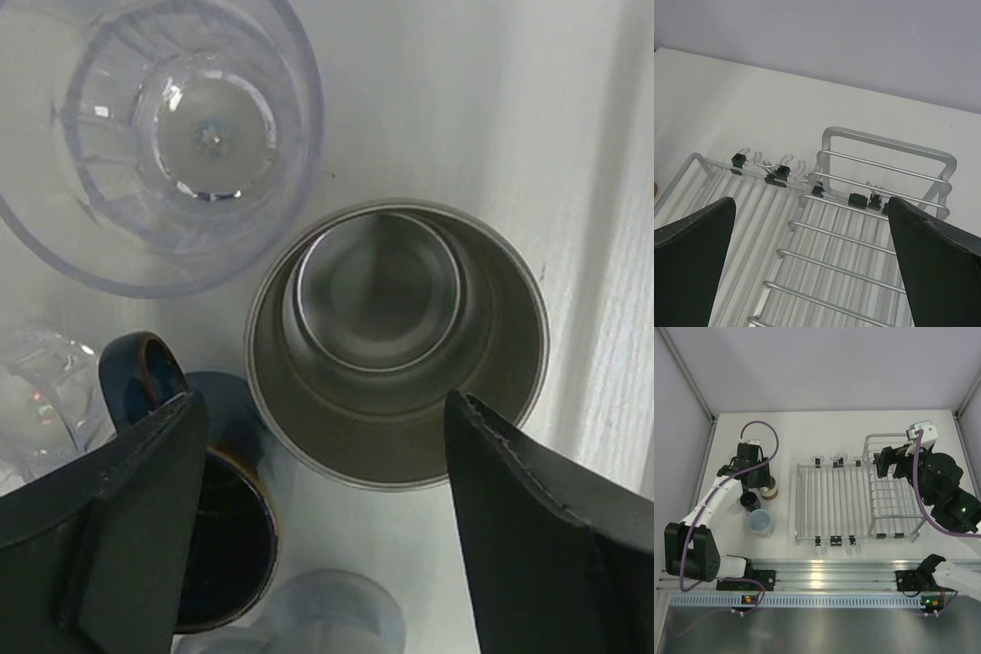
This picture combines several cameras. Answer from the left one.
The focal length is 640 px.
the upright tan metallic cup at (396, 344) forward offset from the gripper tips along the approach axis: 7 cm.
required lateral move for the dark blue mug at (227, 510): Left.
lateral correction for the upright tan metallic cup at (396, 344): Right 3 cm.
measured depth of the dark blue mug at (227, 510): 19 cm.
